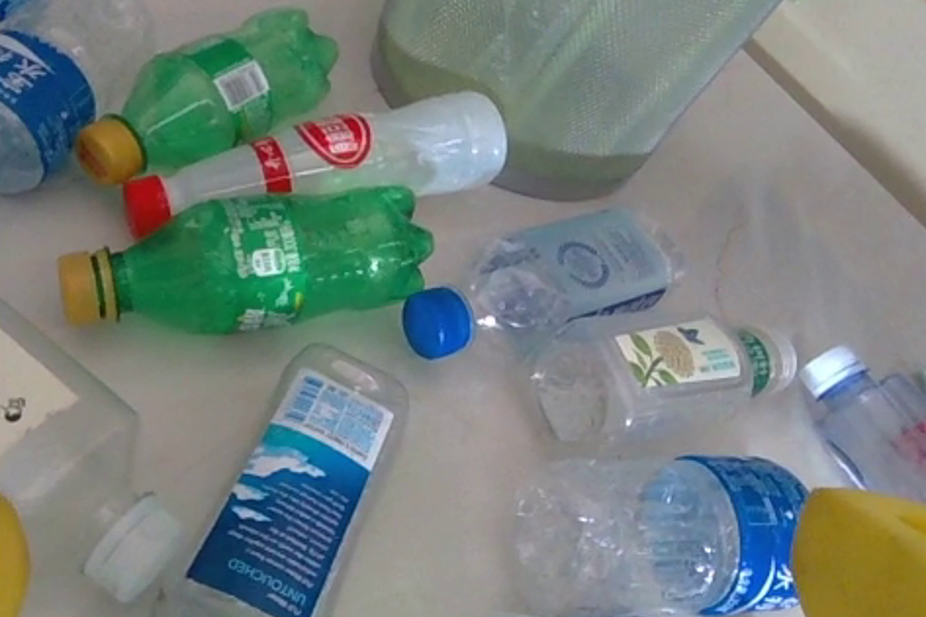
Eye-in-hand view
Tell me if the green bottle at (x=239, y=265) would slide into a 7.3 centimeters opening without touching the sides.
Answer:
Yes
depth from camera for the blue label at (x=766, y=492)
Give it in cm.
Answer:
31 centimeters.
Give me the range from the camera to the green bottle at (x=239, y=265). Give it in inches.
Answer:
Estimated at 12 inches.
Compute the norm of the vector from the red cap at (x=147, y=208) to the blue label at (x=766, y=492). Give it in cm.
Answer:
Just about 29 centimeters.
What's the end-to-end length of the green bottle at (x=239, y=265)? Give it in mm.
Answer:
I'd guess 160 millimeters.
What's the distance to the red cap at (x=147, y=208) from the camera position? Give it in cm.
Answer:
Close to 35 centimeters.
